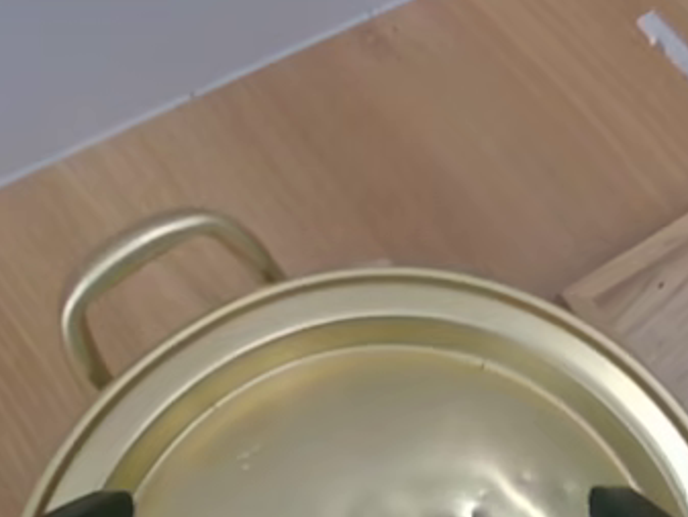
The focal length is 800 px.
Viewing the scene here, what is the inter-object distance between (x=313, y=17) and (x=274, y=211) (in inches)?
3.21

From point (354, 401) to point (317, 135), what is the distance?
0.487ft

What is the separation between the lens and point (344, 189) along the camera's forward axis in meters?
0.30

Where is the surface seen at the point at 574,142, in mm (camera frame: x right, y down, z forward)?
(93, -47, 315)

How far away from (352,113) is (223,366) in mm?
155

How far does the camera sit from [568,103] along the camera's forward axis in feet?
1.06

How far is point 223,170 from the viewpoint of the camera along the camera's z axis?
309mm

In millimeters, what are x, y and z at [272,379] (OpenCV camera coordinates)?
(-17, 30, 196)

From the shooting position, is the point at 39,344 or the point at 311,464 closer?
the point at 311,464

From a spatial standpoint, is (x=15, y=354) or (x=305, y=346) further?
(x=15, y=354)

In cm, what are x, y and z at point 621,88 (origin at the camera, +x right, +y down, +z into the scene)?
(11.6, -7.1, 32.7)

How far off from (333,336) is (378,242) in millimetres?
100

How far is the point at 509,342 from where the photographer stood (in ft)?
0.65

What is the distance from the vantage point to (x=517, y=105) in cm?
32.3

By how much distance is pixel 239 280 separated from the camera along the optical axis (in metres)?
0.29

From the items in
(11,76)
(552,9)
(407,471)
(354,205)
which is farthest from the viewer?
(552,9)

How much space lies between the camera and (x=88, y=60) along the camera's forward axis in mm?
279

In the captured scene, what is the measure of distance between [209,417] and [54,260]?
0.413 feet

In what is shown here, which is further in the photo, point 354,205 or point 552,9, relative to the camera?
point 552,9

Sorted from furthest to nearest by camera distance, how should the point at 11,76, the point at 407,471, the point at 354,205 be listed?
the point at 354,205 → the point at 11,76 → the point at 407,471

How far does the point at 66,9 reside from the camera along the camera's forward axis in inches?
10.12

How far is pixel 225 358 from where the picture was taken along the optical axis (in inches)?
7.66

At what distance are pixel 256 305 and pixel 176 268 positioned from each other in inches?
3.91
